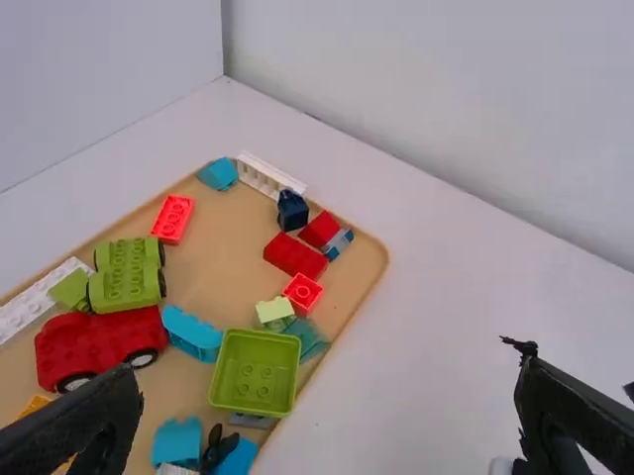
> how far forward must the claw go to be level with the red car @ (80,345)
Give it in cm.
17.0
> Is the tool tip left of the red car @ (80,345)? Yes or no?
No
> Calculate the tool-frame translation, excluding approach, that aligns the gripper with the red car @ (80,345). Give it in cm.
19.8 left, 13.9 down
